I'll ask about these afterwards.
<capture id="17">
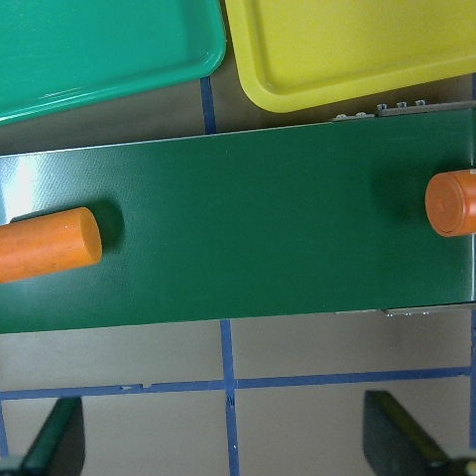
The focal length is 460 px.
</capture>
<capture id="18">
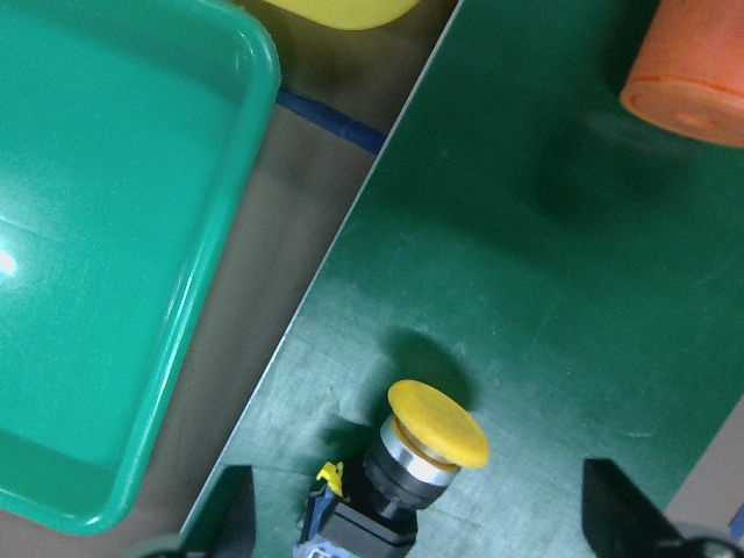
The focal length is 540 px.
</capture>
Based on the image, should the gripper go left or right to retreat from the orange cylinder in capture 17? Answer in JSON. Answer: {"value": "right"}
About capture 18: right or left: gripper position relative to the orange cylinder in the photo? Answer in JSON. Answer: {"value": "left"}
